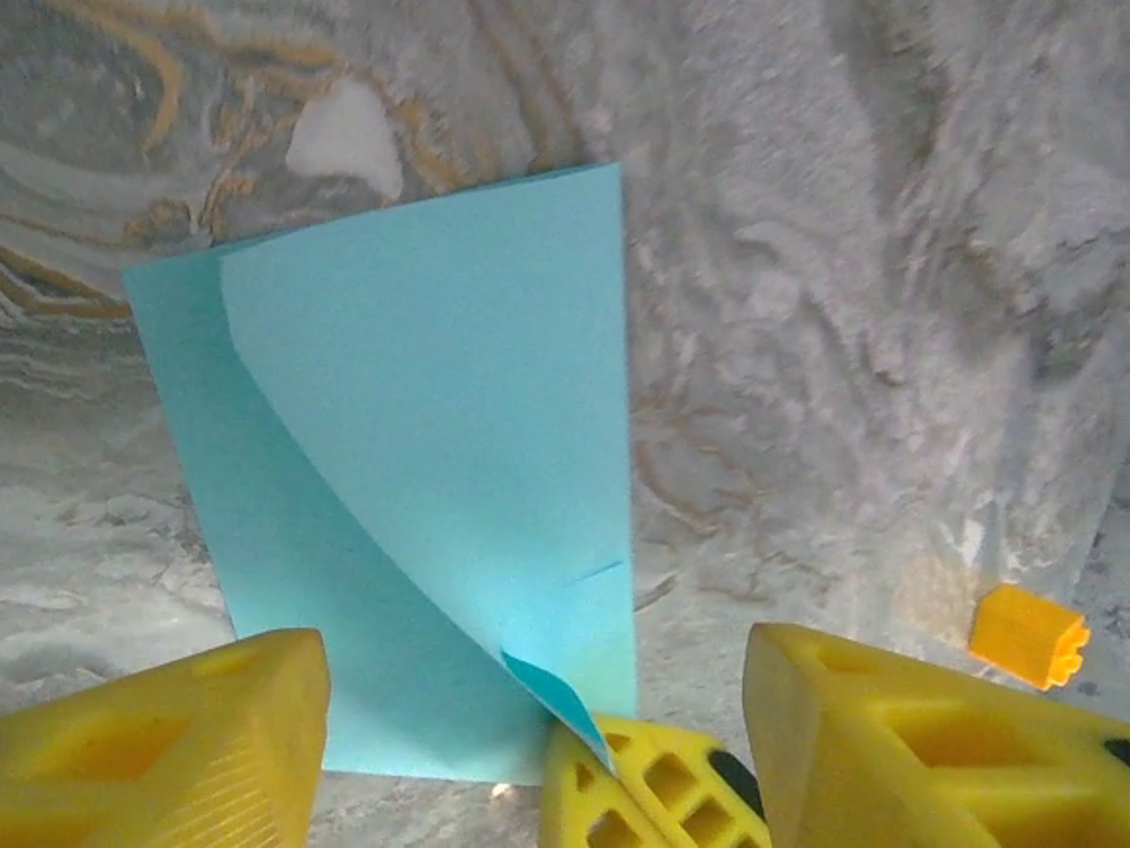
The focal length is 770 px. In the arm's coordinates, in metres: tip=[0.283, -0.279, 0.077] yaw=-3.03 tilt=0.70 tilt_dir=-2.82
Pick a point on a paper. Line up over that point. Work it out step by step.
Paper: at (392, 385)
Where the gripper would land: (310, 488)
Error right in the picture ≈ 0.018 m
Error up in the picture ≈ 0.016 m
Picture right, in the arm's axes = (cos(yaw), sin(yaw)) = (cos(-3.03), sin(-3.03)) = (-0.994, -0.111)
Picture up, in the arm's axes = (-sin(yaw), cos(yaw)) = (0.111, -0.994)
Move = error right × picture right + error up × picture up = 0.018 × (-0.994, -0.111) + 0.016 × (0.111, -0.994) = (-0.016, -0.018) m
Target = tip + move = (0.283, -0.279) + (-0.016, -0.018) = (0.267, -0.297) m
Distance to move = √((-0.016)² + (-0.018)²) = 0.024 m
Lined up before moving (within 0.02 m)? 0.024 ≥ 0.02, so no
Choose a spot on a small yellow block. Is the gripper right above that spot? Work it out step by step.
Small yellow block: at (1025, 634)
Where the gripper would land: (310, 488)
Error right in the picture ≈ 0.353 m
Error up in the picture ≈ -0.179 m
Picture right, in the arm's axes = (cos(yaw), sin(yaw)) = (cos(-3.03), sin(-3.03)) = (-0.994, -0.111)
Picture up, in the arm's axes = (-sin(yaw), cos(yaw)) = (0.111, -0.994)
Move = error right × picture right + error up × picture up = 0.353 × (-0.994, -0.111) + (-0.179) × (0.111, -0.994) = (-0.371, 0.139) m
Target = tip + move = (0.283, -0.279) + (-0.371, 0.139) = (-0.088, -0.140) m
Distance to move = √((-0.371)² + 0.139²) = 0.396 m
Lined up (within 0.02 m)? 0.396 ≥ 0.02, so no
